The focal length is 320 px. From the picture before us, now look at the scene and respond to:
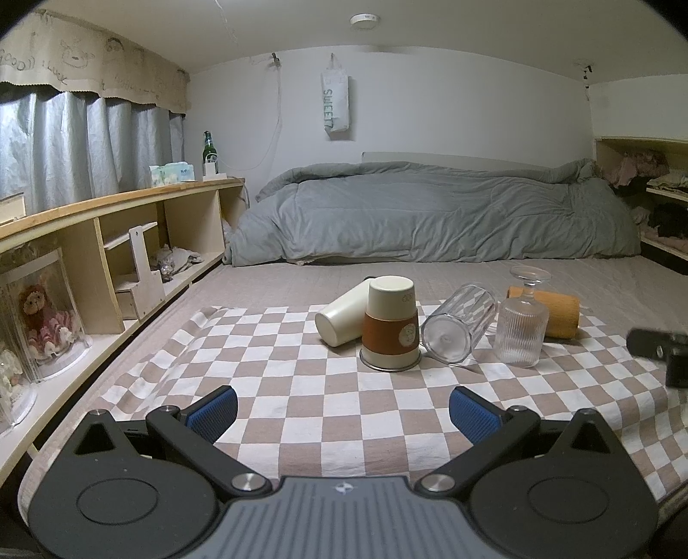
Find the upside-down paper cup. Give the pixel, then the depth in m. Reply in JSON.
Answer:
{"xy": [390, 323], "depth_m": 0.383}

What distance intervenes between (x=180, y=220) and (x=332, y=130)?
76.5 centimetres

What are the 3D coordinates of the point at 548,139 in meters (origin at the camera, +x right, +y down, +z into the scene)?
(1.105, -0.940, 1.283)

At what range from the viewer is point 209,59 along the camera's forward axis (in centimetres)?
106.6

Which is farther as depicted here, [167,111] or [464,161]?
[464,161]

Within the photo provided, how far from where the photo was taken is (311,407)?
342mm

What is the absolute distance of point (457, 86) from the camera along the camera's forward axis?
1.21 meters

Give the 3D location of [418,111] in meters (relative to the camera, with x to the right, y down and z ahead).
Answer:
(0.355, -0.962, 1.277)

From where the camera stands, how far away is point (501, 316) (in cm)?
39.5

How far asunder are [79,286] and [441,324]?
2.279 feet

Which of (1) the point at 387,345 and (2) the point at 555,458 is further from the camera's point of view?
(1) the point at 387,345

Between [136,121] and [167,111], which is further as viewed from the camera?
[167,111]

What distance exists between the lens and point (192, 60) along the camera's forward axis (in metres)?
1.04

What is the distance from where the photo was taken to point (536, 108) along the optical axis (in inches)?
48.00

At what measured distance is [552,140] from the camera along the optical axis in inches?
50.48

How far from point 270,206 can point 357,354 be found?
34.66 inches

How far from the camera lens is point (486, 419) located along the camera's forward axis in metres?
0.11

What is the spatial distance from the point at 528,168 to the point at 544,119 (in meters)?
0.34
